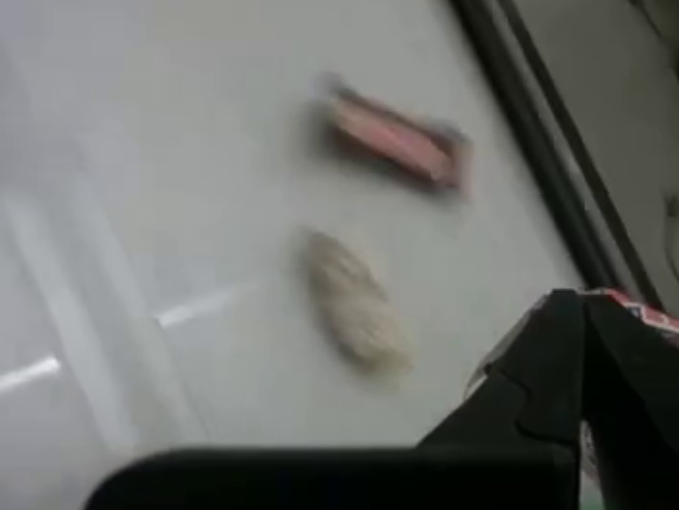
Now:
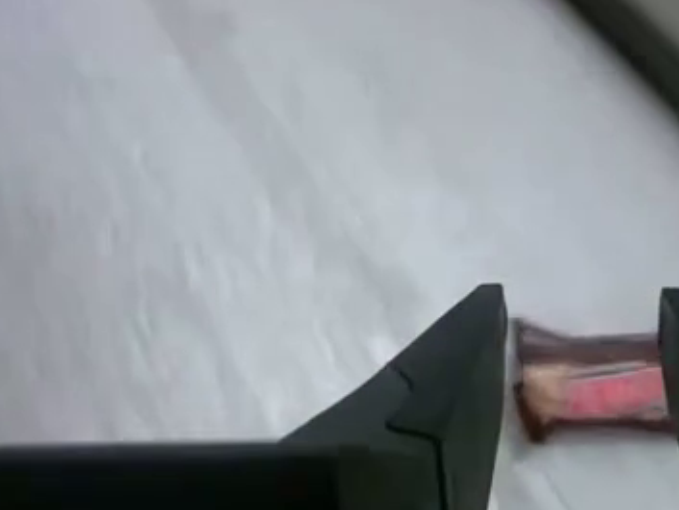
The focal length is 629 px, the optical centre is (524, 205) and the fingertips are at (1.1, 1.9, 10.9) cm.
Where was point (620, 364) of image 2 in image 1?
[394, 122]
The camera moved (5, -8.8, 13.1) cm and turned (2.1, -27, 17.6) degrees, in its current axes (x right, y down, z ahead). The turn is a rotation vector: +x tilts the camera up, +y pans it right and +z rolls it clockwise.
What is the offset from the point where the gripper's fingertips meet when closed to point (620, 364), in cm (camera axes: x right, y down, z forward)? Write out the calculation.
Match in image 1: (394, 122)
Lens distortion: small
With the camera's turn undone = (394, 122) rotated by (-2.1, 27, -17.6) degrees = (676, 142)
Parallax in y = 142 − 364 = -222 px
Pixels from centre = 142 − 205 = -63 px
Depth = (focal length × move down − pixels from centre × move ahead) ÷ parallax = (629 × (-8.8) − (-63) × 13.1) ÷ (-222) = (-5535.2 − (-825.3)) ÷ (-222) = -4709.9 ÷ (-222) = 21.2 cm
Right of the camera = (x − centre x) × depth ÷ focal length = (620 − 524) × 21.2 ÷ 629 = 3.2 cm
Down from the camera = (y − centre y) × depth ÷ focal length = (364 − 205) × 21.2 ÷ 629 = 5.4 cm
Offset = (right, down, depth) − fingertips = (3.2, 5.4, 21.2) − (1.1, 1.9, 10.9) = (2.1, 3.5, 10.3) cm
Between the fingers? no
